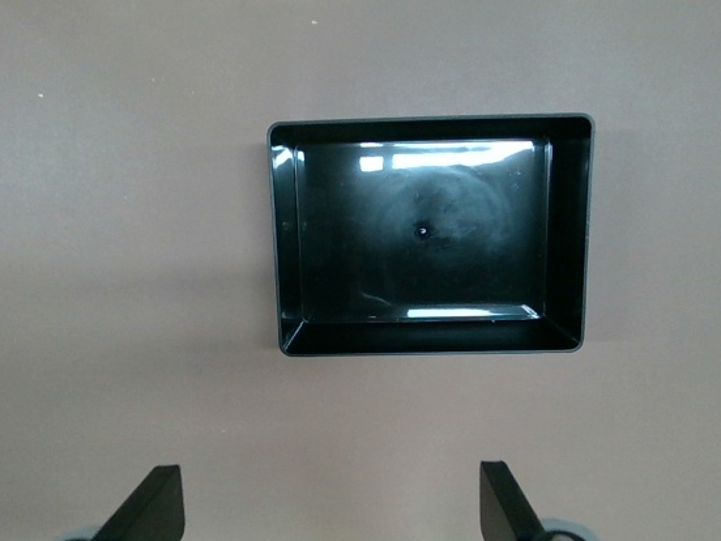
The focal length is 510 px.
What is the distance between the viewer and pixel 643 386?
0.63 metres

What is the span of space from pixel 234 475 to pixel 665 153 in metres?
0.67

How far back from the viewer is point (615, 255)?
0.61m

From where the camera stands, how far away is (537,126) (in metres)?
0.54

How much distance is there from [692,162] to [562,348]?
27.7 centimetres

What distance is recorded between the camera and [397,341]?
22.31 inches

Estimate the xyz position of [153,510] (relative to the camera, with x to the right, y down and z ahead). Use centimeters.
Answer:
(-5.3, 6.2, 12.7)

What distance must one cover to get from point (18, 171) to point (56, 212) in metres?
0.07

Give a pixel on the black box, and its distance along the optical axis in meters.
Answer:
(571,234), 0.552 meters

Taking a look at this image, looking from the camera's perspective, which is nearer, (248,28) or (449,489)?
(248,28)

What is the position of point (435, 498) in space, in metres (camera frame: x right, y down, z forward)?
(0.100, 0.304, 0.660)

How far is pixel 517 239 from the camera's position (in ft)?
2.01

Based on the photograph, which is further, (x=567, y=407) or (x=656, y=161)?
(x=567, y=407)

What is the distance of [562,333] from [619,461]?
0.23 metres

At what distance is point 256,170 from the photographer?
24.00 inches

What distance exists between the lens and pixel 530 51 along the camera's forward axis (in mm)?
578

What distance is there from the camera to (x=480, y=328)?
599 mm
